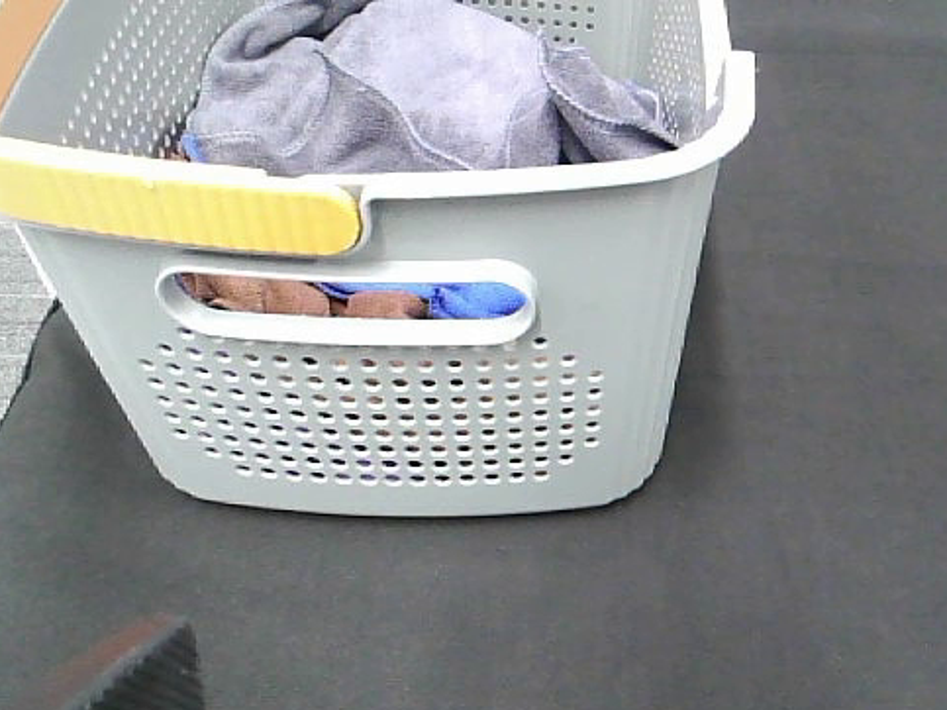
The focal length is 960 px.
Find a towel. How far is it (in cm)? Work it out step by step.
Location: (414, 89)
Edges: (200, 88), (644, 88)
Apparent size = 644 - 200 = 444 px
Real size: about 23.5 cm
Distance = focal length * real size / apparent size = 960 * 23.5 / 444 = 50.8 cm
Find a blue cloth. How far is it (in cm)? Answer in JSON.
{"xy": [477, 303], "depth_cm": 42.6}
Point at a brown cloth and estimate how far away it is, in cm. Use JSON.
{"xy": [277, 299], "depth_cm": 43.2}
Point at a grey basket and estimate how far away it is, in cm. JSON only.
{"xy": [414, 414], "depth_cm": 36.5}
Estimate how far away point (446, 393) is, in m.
0.355
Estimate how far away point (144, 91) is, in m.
0.444
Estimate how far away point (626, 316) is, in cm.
33.7
